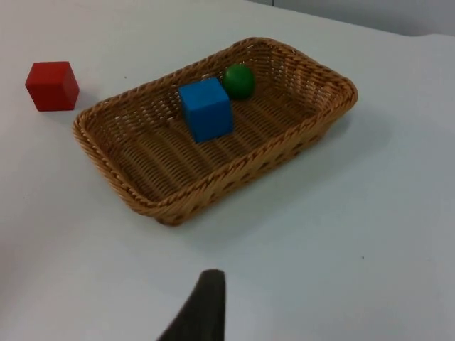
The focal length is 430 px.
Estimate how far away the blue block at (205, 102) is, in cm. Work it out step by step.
Physical size ≈ 6.8 cm
Opposite edges: (199, 81), (215, 137)
Size in pixels = √((215 − 199)² + (137 − 81)²) = 58 px
Distance from the camera = focal length × physical size ÷ size in pixels = 430 × 6.8 ÷ 58 = 50.4 cm
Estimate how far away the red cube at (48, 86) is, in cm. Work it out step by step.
Physical size ≈ 6.5 cm
Opposite edges: (26, 87), (77, 85)
Size in pixels = √((77 − 26)² + (87 − 85)²) = 51 px
Distance from the camera = focal length × physical size ÷ size in pixels = 430 × 6.5 ÷ 51 = 54.8 cm
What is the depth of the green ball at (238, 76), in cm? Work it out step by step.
Physical size ≈ 4.5 cm
Opposite edges: (238, 64), (238, 99)
Size in pixels = 99 − 64 = 35 px
Distance from the camera = focal length × physical size ÷ size in pixels = 430 × 4.5 ÷ 35 = 55.3 cm
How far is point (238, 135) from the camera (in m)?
0.53
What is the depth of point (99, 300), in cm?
40.2
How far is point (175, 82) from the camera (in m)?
0.54
